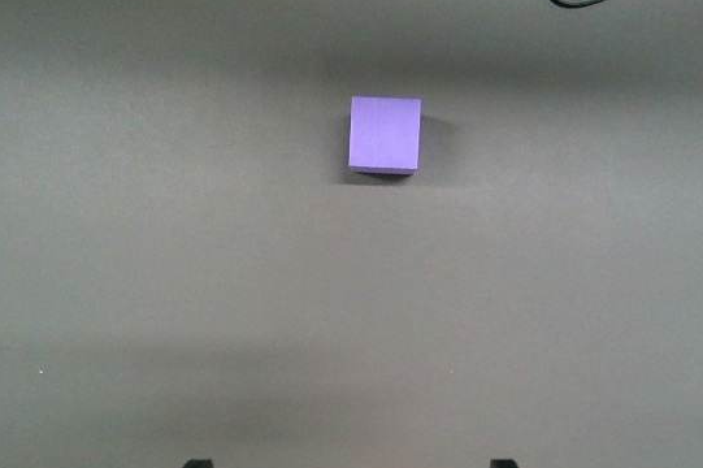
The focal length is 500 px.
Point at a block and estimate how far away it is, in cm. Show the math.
Location: (385, 138)
Edges: (383, 173), (386, 98)
Apparent size = √((386 - 383)² + (173 - 98)²) = 75 px
True size ≈ 6.5 cm
Distance from the camera = focal length × true size / apparent size = 500 × 6.5 / 75 = 43.3 cm
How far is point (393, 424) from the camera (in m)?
0.547
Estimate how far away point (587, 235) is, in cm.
51.0
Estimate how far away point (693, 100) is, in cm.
48.8
